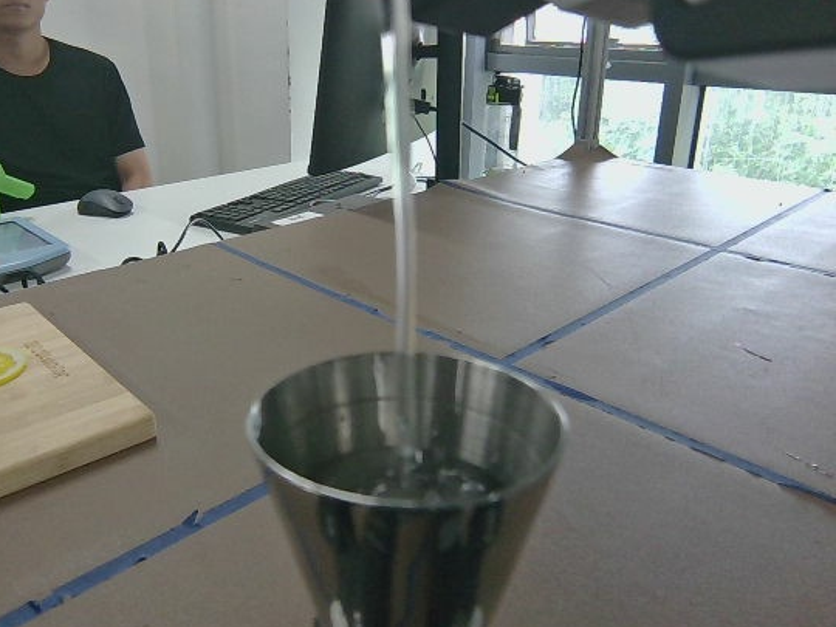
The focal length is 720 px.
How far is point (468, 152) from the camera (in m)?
1.196
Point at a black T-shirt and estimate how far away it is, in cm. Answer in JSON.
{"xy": [56, 126], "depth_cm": 162.6}
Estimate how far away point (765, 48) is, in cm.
8.5
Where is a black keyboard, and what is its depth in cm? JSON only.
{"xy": [250, 214], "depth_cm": 124.1}
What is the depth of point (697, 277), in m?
0.714
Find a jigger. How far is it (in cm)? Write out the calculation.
Pixel: (369, 539)
Edge pixels: (270, 494), (542, 494)
Apparent size = 542 - 270 = 272 px
Real size: about 6.3 cm
Depth = focal length * real size / apparent size = 720 * 6.3 / 272 = 16.7 cm
